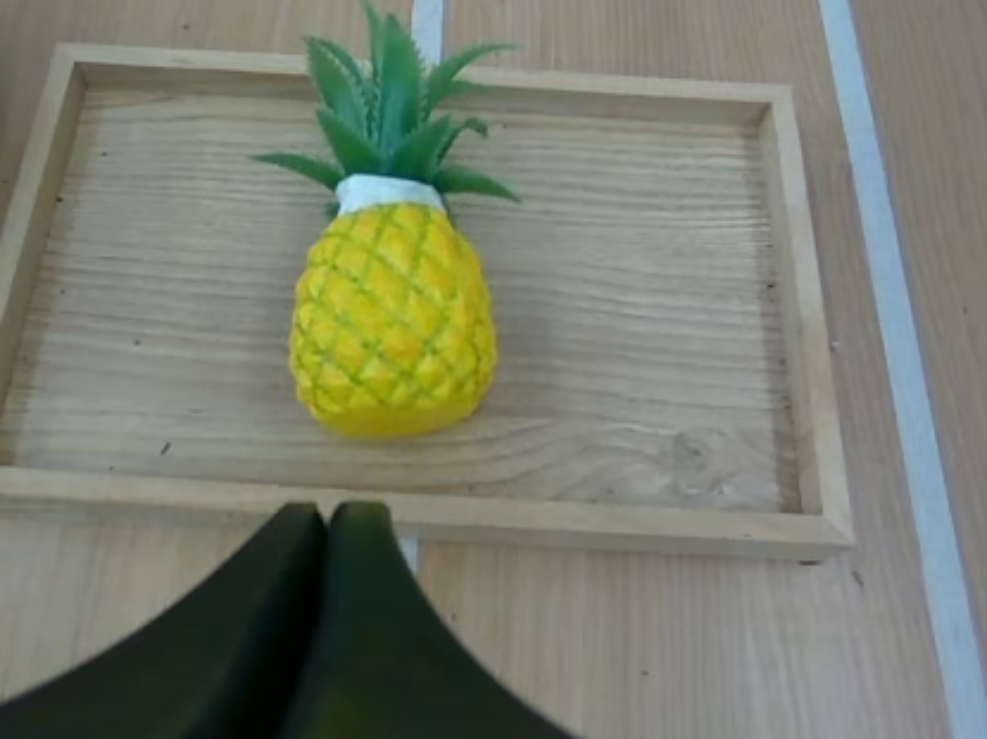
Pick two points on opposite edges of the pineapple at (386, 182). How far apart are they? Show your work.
Actual span ≈ 12.8 cm
Opposite edges: (376, 12), (402, 436)
Span in the image = √((402 − 376)² + (436 − 12)²) = 425 px
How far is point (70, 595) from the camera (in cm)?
27.1
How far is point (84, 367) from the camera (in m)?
0.293
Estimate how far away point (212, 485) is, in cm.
26.3
